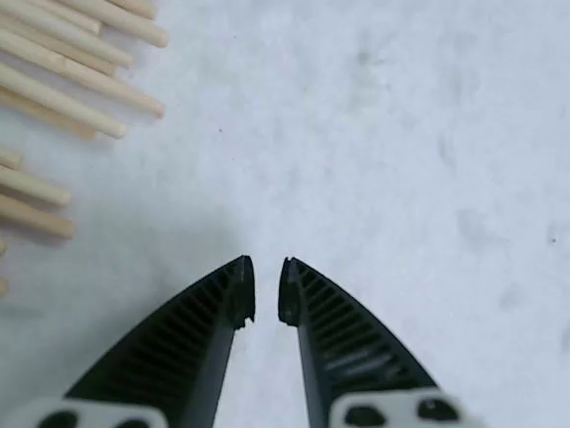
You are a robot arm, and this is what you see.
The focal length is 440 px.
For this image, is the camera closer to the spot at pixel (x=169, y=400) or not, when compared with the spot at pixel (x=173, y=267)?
yes
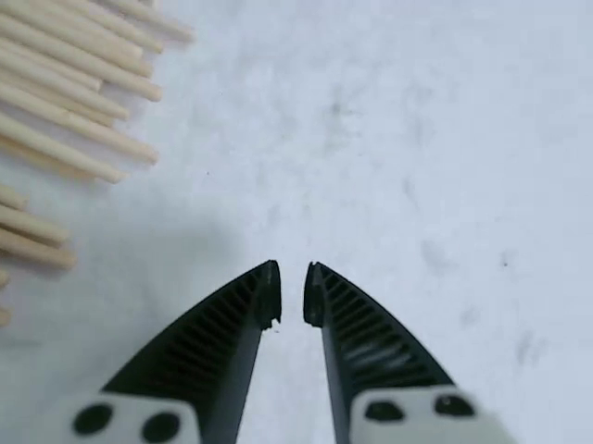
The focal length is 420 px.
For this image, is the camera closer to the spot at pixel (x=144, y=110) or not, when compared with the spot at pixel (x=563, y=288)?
yes
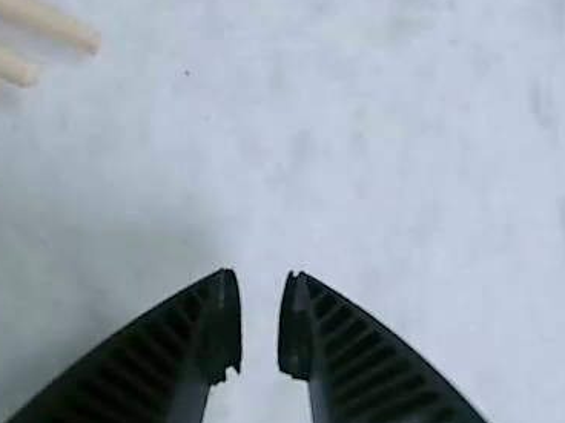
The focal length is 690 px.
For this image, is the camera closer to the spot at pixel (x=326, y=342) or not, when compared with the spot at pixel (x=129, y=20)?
yes
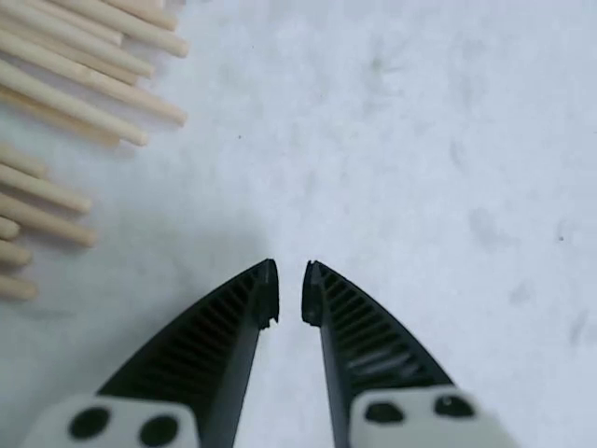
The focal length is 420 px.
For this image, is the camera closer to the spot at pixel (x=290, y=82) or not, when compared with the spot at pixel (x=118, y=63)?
no
